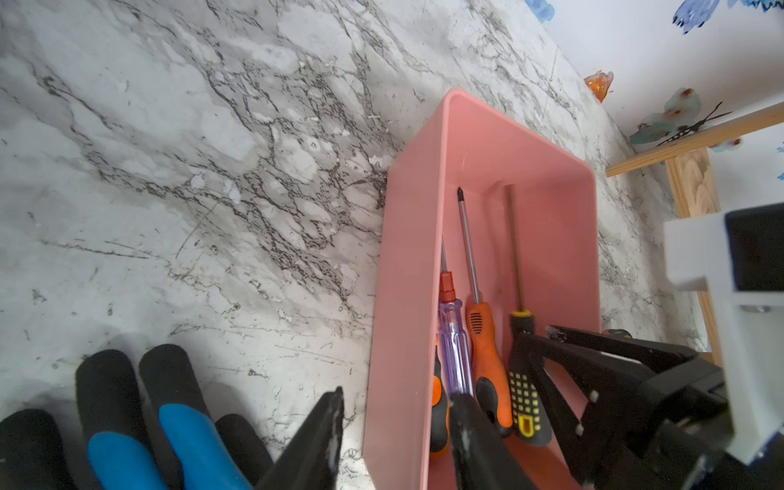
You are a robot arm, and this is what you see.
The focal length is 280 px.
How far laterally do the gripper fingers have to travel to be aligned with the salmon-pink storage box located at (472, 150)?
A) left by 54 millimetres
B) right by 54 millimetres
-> B
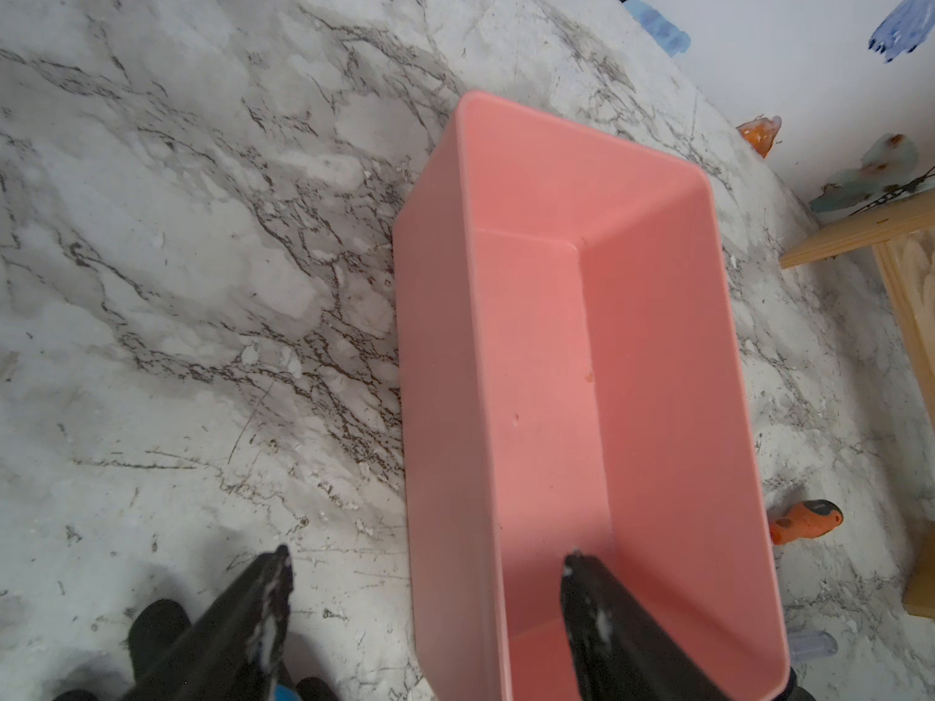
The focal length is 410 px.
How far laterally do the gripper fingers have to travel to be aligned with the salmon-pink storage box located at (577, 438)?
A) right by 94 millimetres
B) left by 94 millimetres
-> A
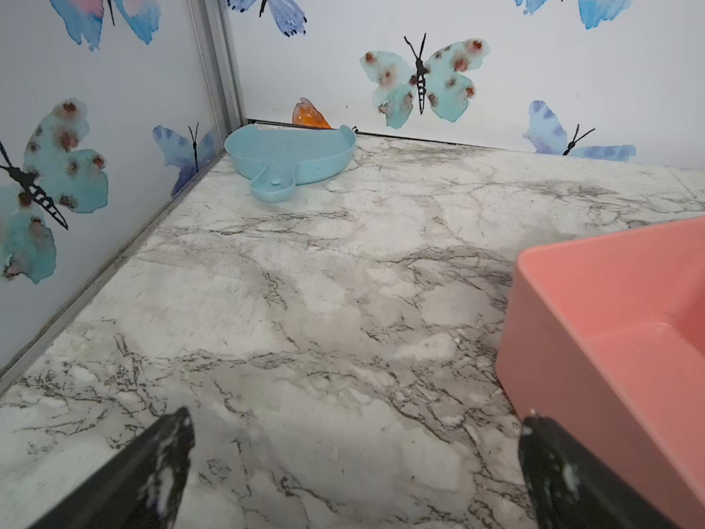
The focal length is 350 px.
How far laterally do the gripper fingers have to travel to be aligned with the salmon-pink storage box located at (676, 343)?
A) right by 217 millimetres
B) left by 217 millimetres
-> A
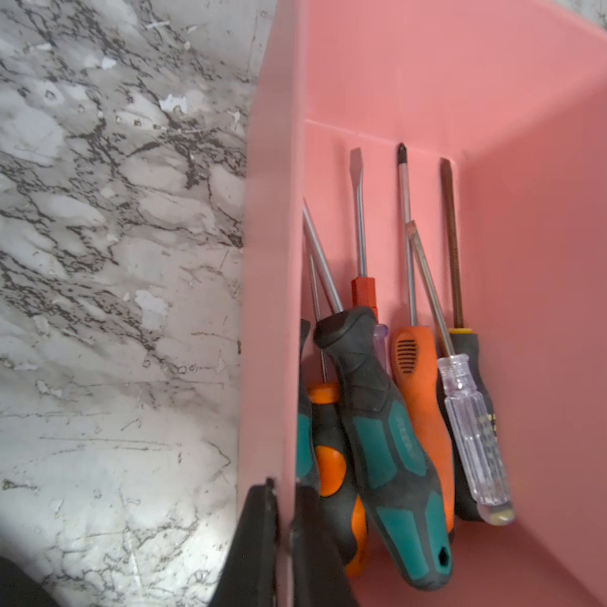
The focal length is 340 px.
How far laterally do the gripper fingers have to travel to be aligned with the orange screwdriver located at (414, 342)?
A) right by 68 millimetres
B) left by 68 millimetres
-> A
